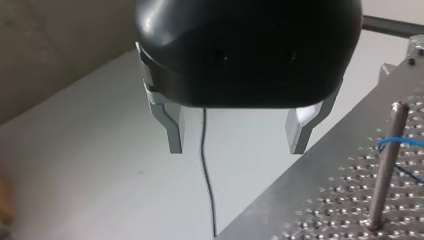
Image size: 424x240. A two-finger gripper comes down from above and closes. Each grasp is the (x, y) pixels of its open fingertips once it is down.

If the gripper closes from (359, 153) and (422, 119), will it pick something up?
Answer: Yes

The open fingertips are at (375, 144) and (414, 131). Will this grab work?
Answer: Yes

